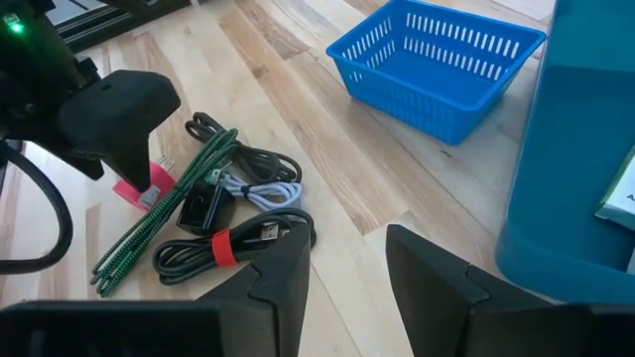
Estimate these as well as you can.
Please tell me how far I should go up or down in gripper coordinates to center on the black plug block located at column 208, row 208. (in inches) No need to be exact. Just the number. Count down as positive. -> 2
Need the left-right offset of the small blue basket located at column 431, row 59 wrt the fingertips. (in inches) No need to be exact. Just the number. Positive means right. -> 4
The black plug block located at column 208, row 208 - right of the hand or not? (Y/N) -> N
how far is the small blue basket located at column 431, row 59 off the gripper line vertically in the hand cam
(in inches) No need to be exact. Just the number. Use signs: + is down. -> -2
